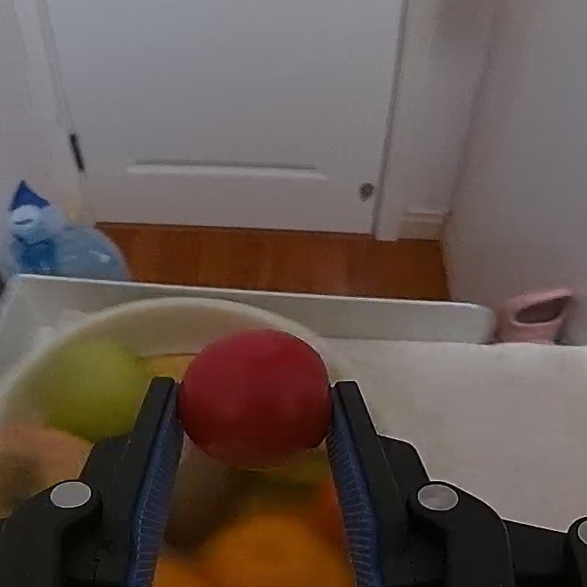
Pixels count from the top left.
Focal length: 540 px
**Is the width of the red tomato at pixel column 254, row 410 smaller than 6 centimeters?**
yep

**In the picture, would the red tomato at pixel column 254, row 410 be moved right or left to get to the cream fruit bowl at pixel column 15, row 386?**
left

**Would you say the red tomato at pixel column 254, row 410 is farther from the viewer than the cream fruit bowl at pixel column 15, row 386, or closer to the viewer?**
closer

